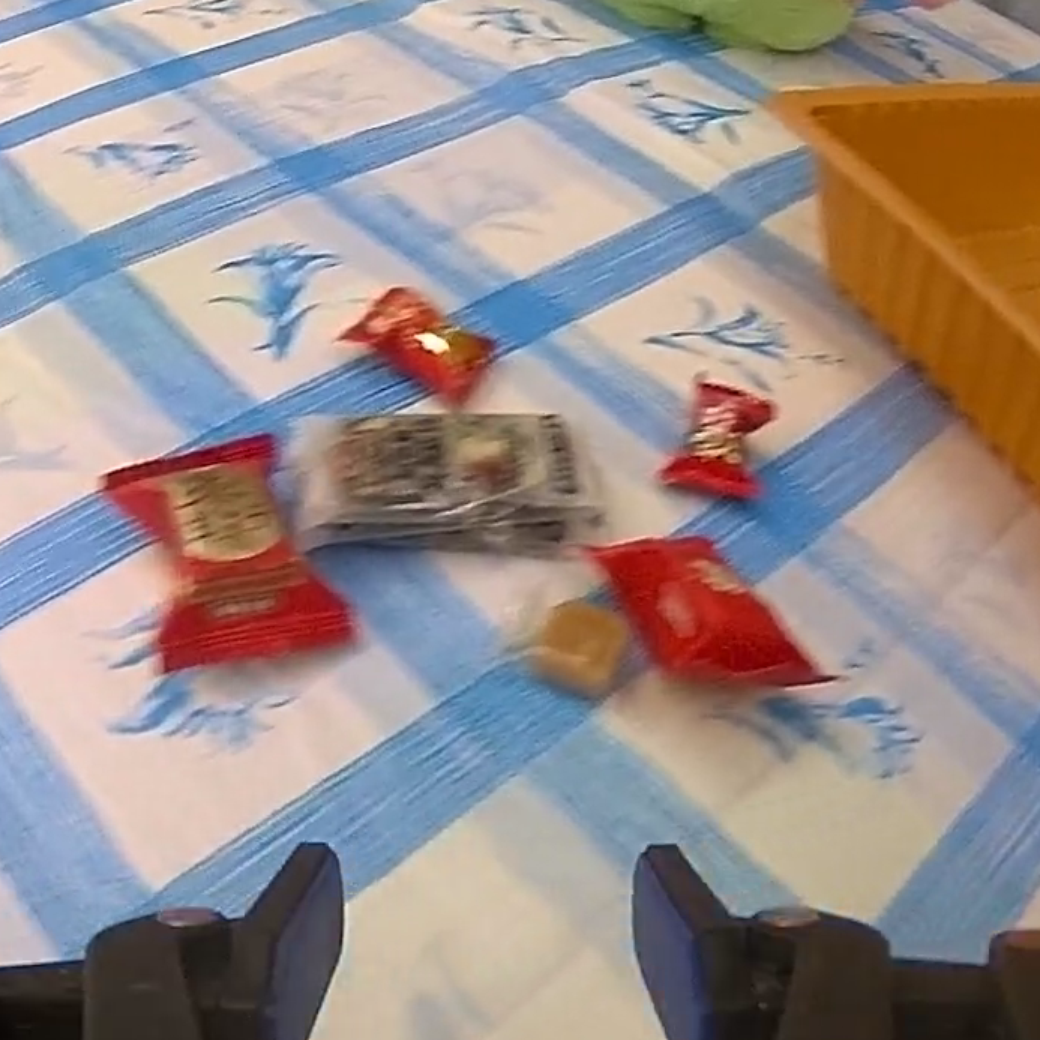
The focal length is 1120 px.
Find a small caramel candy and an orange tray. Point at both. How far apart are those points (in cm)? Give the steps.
Small caramel candy: pixel (583, 644), depth ~ 28.7 cm
Orange tray: pixel (1009, 224), depth ~ 45.6 cm
Difference across the image ~ 28.3 cm
Depth difference = 45.6 - 28.7 = 16.9 cm
Straight-line distance = sqrt(difference across the image**2 + depth difference**2) = sqrt(28.3**2 + 16.9**2) = 33.0 cm
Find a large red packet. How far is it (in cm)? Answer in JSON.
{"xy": [249, 598], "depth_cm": 27.6}
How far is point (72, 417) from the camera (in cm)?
33.8
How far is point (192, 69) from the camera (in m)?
0.48
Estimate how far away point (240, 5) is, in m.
0.54
